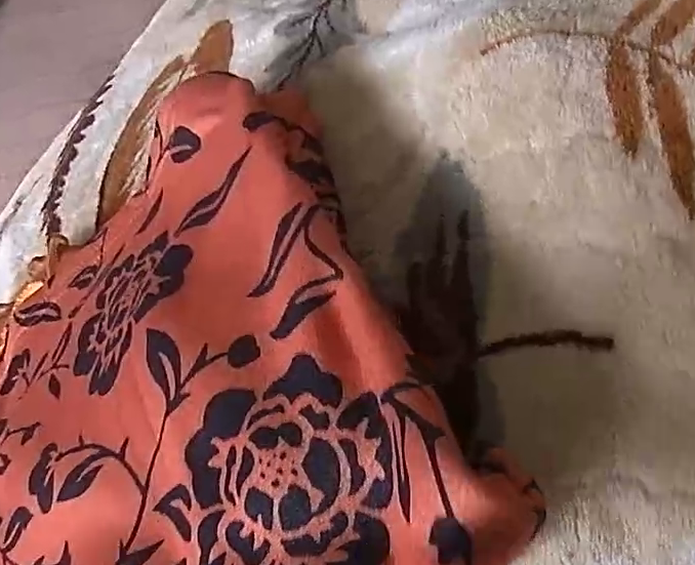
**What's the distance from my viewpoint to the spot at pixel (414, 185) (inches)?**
Its depth is about 8.4 in.

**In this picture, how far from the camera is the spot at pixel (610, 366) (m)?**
Roughly 0.142 m.

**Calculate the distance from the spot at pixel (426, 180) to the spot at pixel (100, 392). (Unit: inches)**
5.5 in or so.

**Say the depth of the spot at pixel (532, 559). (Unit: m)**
Roughly 0.133 m.

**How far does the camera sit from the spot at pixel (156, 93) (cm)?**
Depth: 40.5 cm.

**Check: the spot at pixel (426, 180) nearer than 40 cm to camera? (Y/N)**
Y

